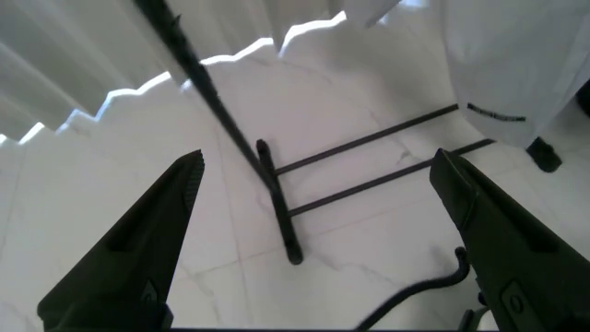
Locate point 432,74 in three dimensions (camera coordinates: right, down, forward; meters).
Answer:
(0.470, -0.311, 1.002)

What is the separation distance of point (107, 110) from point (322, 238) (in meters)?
1.025

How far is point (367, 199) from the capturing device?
849mm

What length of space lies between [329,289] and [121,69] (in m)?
1.092

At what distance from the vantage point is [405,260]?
754 millimetres

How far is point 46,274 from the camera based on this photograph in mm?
927

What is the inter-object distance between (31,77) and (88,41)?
23.3 cm

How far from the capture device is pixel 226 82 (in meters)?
1.171

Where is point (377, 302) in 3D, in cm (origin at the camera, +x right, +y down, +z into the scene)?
(20.5, 32.8, 72.2)

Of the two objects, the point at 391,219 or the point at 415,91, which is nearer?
the point at 391,219

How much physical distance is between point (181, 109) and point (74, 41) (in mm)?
401

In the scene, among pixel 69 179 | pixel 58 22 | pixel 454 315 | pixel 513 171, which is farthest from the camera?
pixel 69 179

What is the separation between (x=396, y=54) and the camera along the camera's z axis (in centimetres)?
107.3

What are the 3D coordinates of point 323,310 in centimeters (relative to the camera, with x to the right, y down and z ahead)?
(7.4, 35.4, 73.5)

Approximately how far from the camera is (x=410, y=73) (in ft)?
3.357

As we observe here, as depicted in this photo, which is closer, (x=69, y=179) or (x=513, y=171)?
(x=513, y=171)

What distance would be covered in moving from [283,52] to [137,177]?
28.29 inches

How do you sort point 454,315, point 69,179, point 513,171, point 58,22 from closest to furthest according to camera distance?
point 454,315 → point 513,171 → point 58,22 → point 69,179

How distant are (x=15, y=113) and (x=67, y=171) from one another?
0.306 meters

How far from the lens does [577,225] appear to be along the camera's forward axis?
0.718 m

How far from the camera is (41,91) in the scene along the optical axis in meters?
1.082

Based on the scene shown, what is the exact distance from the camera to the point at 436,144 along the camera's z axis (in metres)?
0.878

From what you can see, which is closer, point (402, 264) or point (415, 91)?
point (402, 264)
